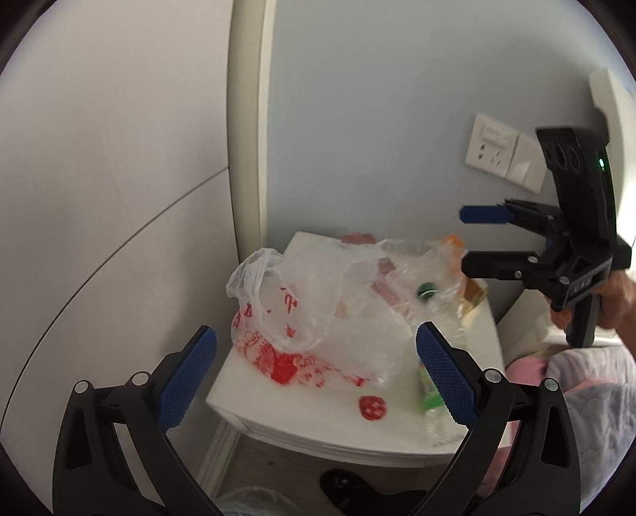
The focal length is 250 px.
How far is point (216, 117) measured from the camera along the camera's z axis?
289mm

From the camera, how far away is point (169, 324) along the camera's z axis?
0.307 m

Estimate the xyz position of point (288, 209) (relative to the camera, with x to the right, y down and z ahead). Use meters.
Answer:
(-0.053, -0.093, 0.459)

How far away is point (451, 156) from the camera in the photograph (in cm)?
32.3

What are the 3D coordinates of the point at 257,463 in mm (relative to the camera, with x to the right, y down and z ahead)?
(-164, 578, 494)

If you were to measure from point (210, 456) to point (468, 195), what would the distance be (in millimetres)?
819

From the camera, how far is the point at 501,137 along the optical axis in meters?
0.272

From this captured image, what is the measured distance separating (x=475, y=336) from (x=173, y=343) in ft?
1.556

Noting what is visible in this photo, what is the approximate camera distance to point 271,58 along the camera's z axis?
29.0 cm

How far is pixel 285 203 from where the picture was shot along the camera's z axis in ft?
1.482

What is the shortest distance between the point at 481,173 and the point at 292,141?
32.4 cm

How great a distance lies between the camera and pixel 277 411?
0.209m

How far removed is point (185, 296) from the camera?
0.339m

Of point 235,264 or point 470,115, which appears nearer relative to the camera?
point 470,115

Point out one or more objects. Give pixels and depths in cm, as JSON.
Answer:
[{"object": "red cap", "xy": [373, 407], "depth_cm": 21.6}]

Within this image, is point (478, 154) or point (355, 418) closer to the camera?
point (355, 418)

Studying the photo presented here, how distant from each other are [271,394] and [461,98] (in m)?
0.466

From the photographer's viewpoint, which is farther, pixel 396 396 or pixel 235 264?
pixel 235 264
